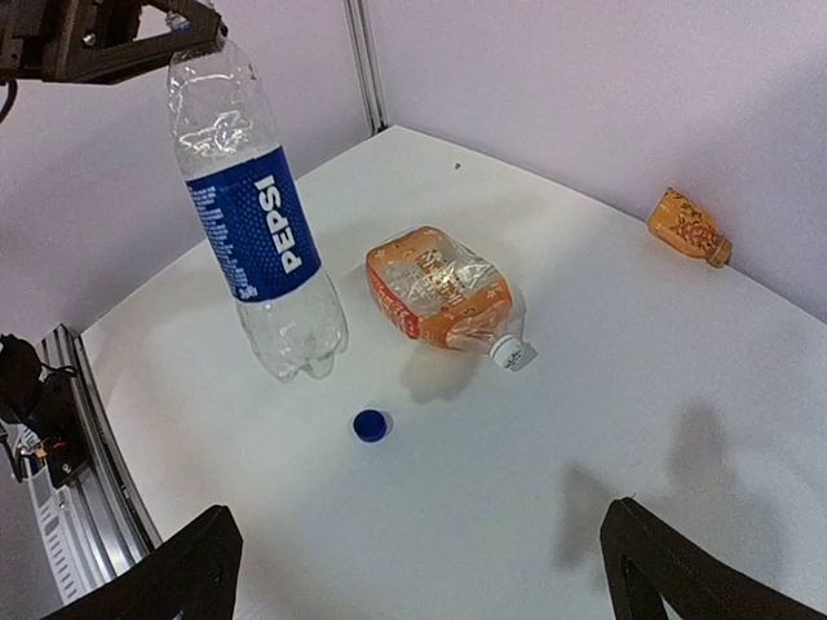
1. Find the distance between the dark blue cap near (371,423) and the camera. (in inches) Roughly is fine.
The distance from the camera to the dark blue cap near (371,423) is 16 inches.
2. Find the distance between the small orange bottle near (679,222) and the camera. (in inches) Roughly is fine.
The distance from the camera to the small orange bottle near (679,222) is 19 inches.
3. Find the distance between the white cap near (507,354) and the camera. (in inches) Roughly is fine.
The distance from the camera to the white cap near (507,354) is 16 inches.
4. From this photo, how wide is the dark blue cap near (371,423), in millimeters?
The span of the dark blue cap near (371,423) from edge to edge is 33 millimeters.
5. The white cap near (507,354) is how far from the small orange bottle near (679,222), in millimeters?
A straight line from the small orange bottle near (679,222) to the white cap near (507,354) would be 296 millimeters long.
